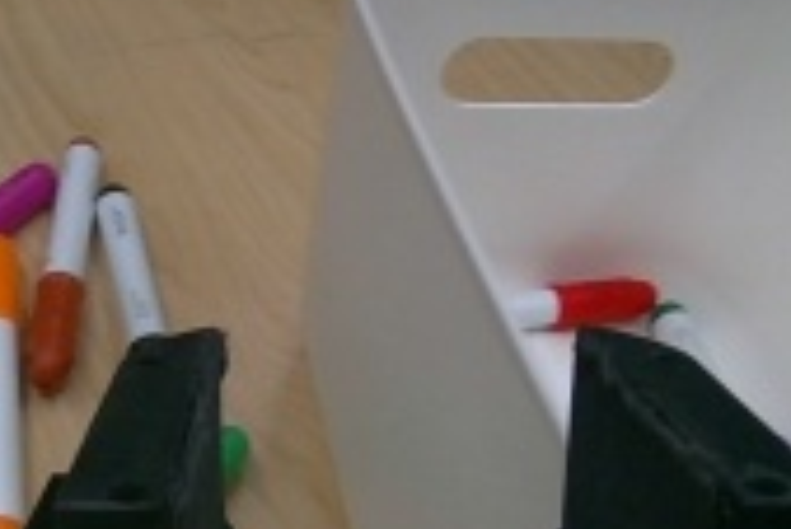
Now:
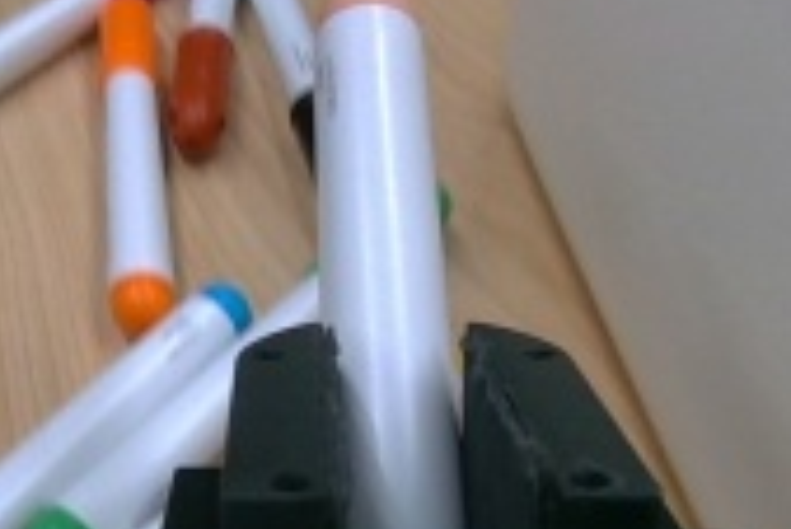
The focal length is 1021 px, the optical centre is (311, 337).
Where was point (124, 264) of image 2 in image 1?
out of view
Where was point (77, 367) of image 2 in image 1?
out of view
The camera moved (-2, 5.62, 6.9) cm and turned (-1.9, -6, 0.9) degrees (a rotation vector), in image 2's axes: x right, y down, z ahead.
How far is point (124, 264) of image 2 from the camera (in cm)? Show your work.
In image 1: out of view, so can't triangulate
Estimated depth ≈ 23.2 cm
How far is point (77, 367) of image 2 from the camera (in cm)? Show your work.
In image 1: out of view, so can't triangulate
Estimated depth ≈ 22.8 cm
